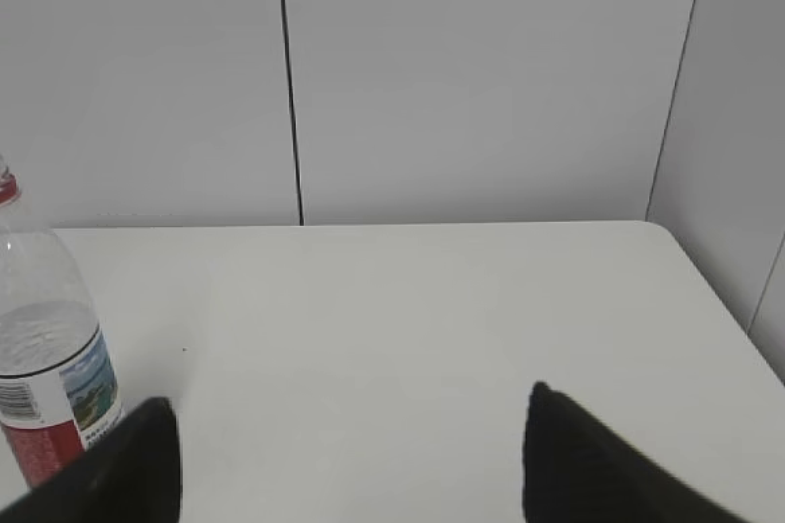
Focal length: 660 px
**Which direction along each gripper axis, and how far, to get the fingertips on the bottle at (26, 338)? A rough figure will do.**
Left 6 in, then down 3 in, then forward 8 in.

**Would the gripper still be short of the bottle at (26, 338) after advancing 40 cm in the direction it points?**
No.

